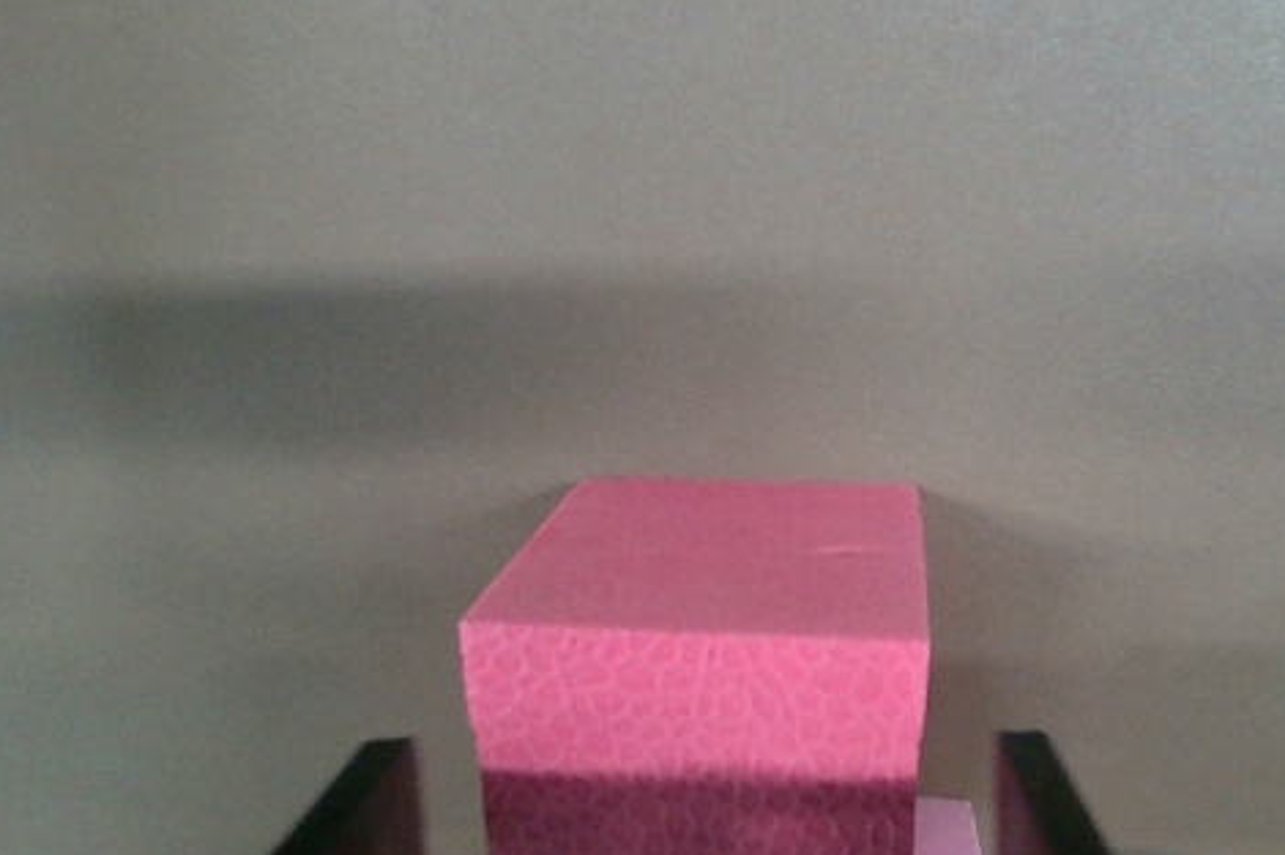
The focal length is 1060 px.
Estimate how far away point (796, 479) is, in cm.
19.0
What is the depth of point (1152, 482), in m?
0.185
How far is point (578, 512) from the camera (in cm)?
17.7
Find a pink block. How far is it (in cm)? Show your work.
Location: (698, 654)
Endpoints: (480, 746), (918, 753)
Span in the image = √((918 - 480)² + (753 - 746)²) = 438 px
Actual span ≈ 5.7 cm
Depth = focal length · actual span / span in the image = 1060 · 5.7 / 438 = 13.8 cm
